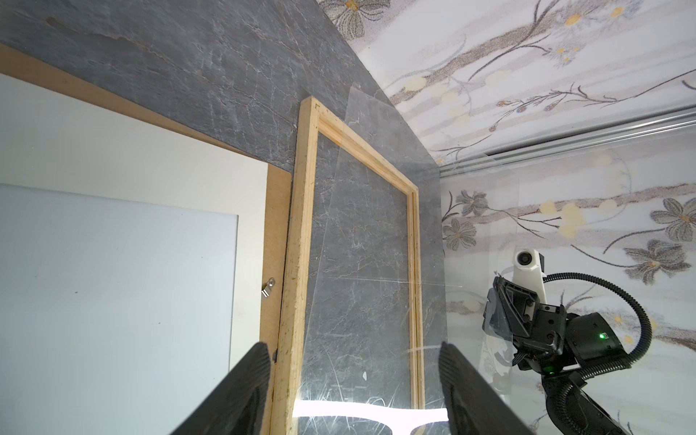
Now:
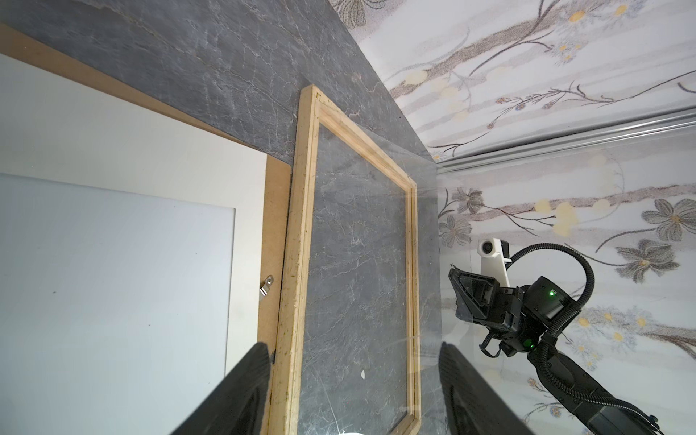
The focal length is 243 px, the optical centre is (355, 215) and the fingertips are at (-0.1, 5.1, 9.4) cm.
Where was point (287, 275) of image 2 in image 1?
[288, 277]
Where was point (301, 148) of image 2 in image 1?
[301, 157]
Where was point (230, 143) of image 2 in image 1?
[232, 154]
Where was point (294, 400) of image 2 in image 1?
[295, 397]
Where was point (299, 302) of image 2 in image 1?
[299, 303]
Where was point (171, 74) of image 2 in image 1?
[179, 93]
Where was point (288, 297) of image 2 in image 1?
[289, 298]
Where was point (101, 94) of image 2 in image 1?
[117, 115]
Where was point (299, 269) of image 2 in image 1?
[299, 271]
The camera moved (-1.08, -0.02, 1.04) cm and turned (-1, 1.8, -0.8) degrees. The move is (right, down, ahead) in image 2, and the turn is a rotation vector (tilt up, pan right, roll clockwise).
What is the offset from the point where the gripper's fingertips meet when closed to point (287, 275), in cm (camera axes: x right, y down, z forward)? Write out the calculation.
Same point in image 1: (288, 277)
Lens distortion: small
Corrected for the turn = (288, 277) rotated by (1, -1.8, 0.8) degrees = (279, 272)
Shift in x = 279 - 287 = -8 px, too small to triangulate
Depth by eye ≈ 23.0 cm
Right of the camera ≈ -6.5 cm
Down from the camera ≈ 5.3 cm
Offset = (right, down, depth) - fingertips = (-6.5, 5.3, 23.0) - (-0.1, 5.1, 9.4) = (-6.4, 0.2, 13.6) cm
Between the fingers? no
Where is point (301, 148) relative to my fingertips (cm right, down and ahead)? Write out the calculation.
Same point in image 1: (301, 157)
Lens distortion: small
Corrected for the turn = (301, 157) rotated by (1, -1.8, 0.8) degrees = (294, 151)
Shift in x = 294 - 301 = -7 px, too small to triangulate
Depth by eye ≈ 25.7 cm
Right of the camera ≈ -5.8 cm
Down from the camera ≈ -6.6 cm
Offset = (right, down, depth) - fingertips = (-5.8, -6.6, 25.7) - (-0.1, 5.1, 9.4) = (-5.7, -11.7, 16.3) cm
Between the fingers? no
